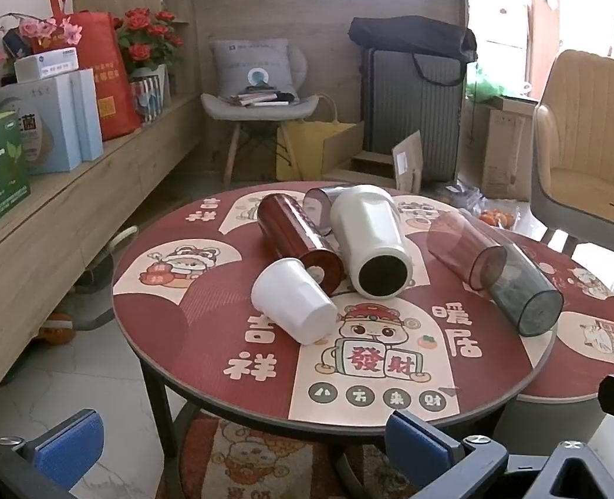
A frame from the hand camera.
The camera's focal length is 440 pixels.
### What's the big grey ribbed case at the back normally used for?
It looks like a suitcase, normally used for carrying clothes and belongings when travelling.

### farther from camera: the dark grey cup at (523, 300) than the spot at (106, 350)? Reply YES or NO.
NO

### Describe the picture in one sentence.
Several cups and tumblers lie on their sides on a round red table with cartoon prints and Chinese characters, in a room with chairs, a suitcase and boxes behind, and blue-padded gripper fingers at the bottom edge.

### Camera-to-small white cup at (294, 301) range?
~387 millimeters

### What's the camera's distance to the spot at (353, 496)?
~667 millimeters

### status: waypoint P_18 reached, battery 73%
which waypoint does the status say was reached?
The status says waypoint P_18 was reached.

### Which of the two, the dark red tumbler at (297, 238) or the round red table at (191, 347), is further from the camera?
The dark red tumbler

